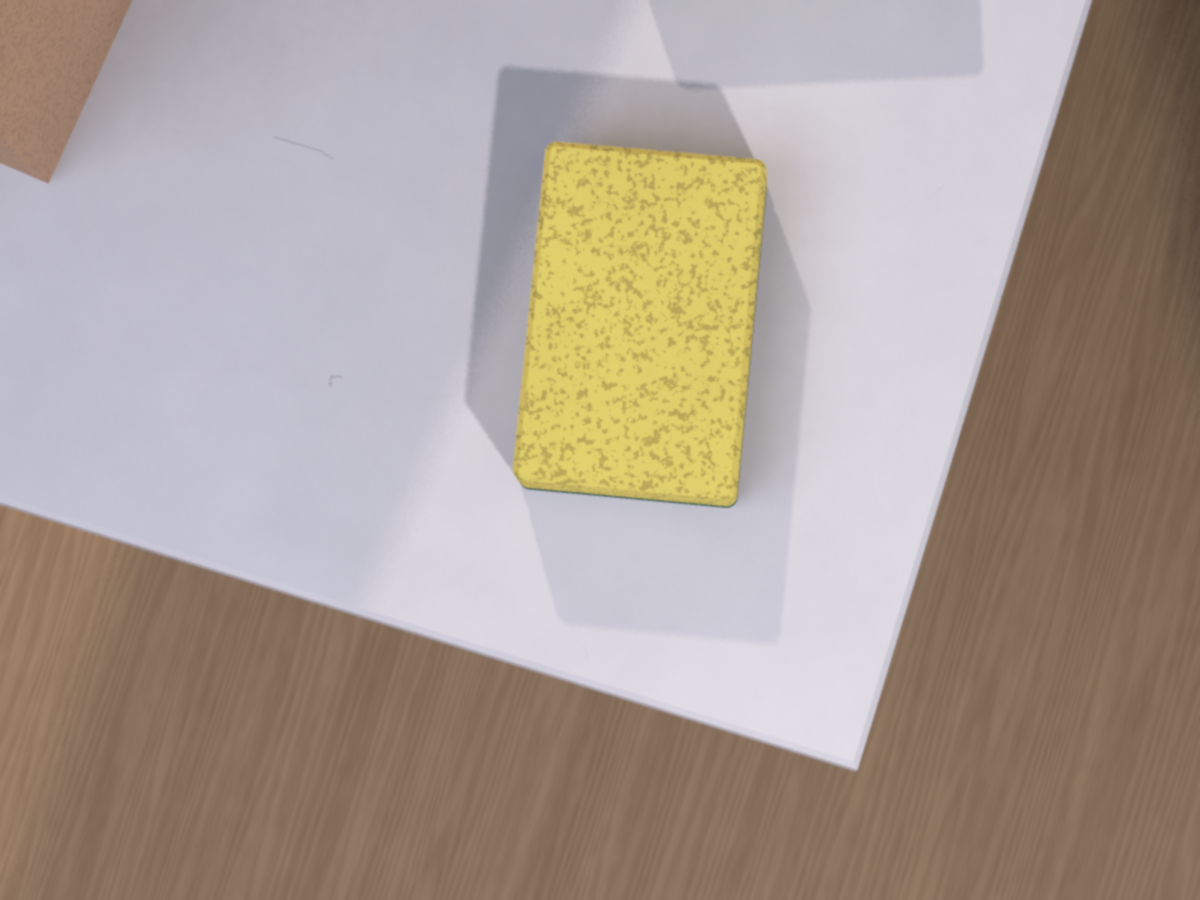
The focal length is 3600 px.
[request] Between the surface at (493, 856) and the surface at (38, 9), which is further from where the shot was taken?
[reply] surface at (493, 856)
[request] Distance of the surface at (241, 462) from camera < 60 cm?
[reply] No
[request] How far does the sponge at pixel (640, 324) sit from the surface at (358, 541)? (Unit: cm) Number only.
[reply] 11.8
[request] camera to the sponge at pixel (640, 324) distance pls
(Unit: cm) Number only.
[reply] 113.8
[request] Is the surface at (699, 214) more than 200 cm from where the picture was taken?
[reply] No
